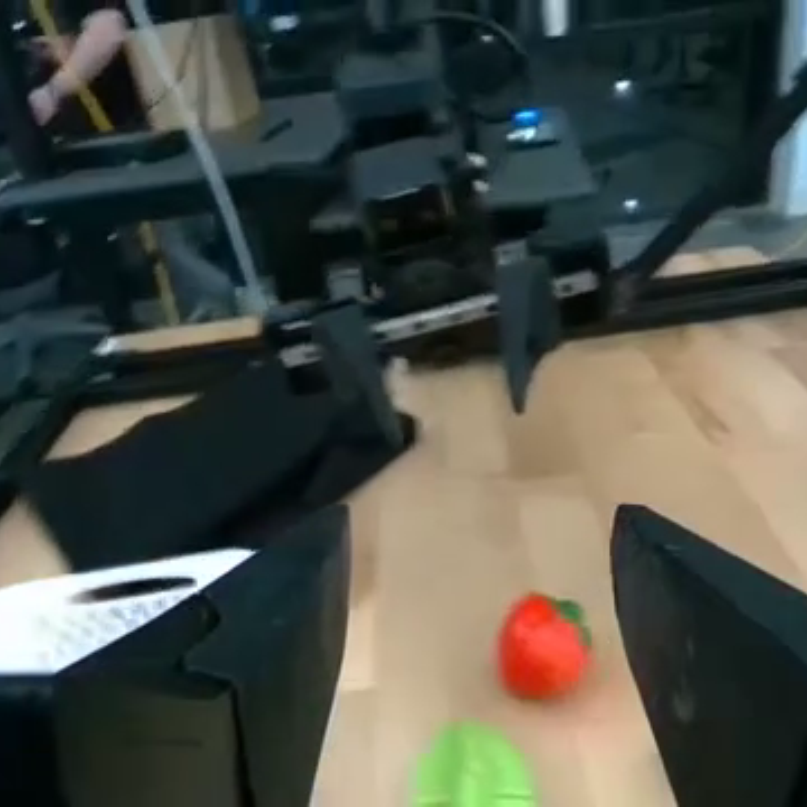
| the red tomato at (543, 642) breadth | 4.1 cm |
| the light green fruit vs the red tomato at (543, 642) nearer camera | the light green fruit |
